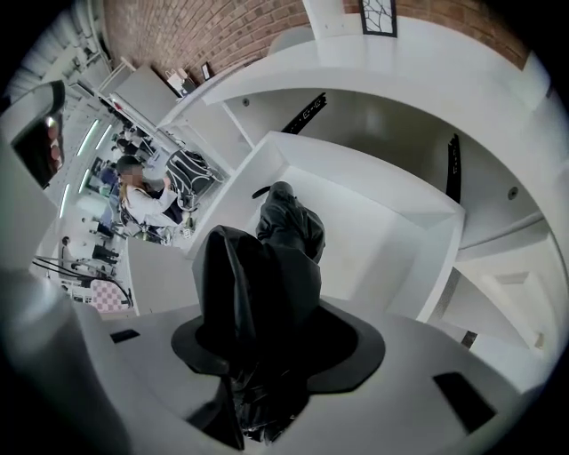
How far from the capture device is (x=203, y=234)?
0.23m

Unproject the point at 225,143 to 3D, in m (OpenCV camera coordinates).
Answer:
(-0.332, -0.500, 0.695)

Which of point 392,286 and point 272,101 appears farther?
point 272,101

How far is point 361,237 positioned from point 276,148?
23.6 centimetres

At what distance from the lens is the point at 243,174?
239 mm

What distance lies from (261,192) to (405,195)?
0.25 m

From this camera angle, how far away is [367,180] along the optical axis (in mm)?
178

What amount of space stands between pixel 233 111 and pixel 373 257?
331 mm

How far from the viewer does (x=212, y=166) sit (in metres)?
1.13

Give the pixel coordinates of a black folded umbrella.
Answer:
(268, 267)

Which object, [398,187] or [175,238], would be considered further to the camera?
[175,238]

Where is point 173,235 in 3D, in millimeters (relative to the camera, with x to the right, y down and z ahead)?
(-1288, 99, 1373)

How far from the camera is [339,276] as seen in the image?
0.20 meters

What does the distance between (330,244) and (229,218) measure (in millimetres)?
196

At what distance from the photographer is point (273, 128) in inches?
10.05

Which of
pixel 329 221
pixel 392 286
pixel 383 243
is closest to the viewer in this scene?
pixel 392 286

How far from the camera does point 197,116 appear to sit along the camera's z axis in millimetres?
498

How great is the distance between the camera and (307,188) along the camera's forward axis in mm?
268

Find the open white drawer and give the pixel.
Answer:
(356, 164)
